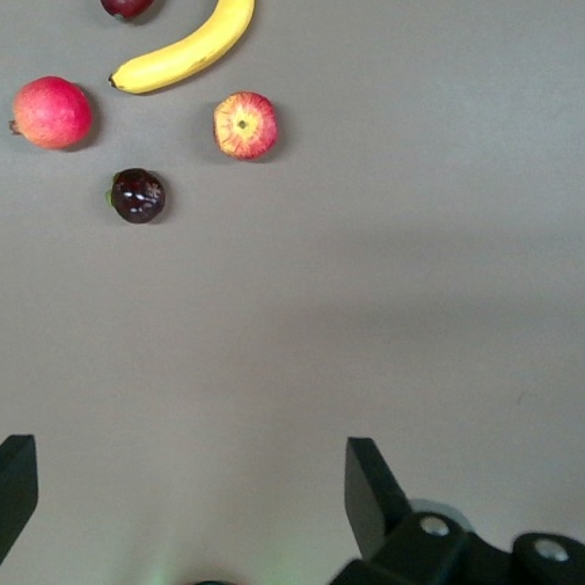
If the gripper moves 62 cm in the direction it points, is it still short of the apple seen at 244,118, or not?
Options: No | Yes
No
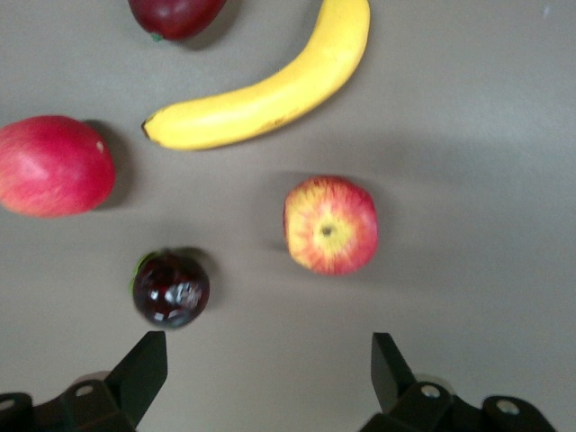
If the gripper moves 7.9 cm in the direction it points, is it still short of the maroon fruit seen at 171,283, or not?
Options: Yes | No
Yes
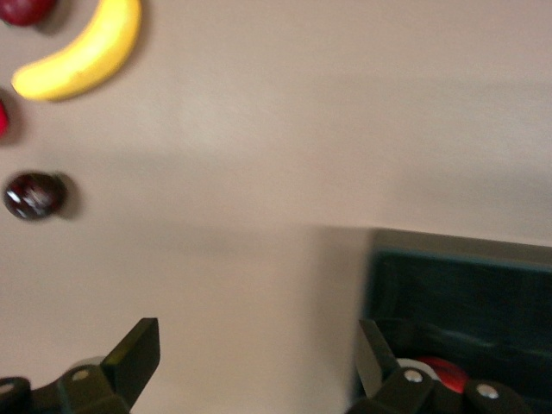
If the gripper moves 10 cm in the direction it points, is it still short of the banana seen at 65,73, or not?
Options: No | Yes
Yes
